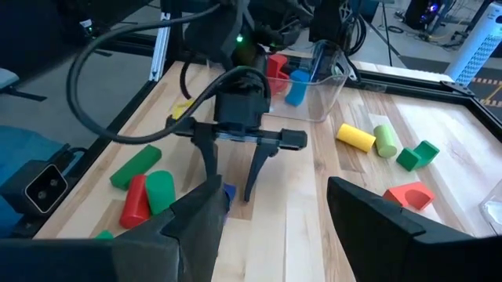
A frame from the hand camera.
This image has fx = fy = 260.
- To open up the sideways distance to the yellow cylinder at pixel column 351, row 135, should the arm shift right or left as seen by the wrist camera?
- Left
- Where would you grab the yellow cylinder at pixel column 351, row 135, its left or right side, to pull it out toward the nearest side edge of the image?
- Right
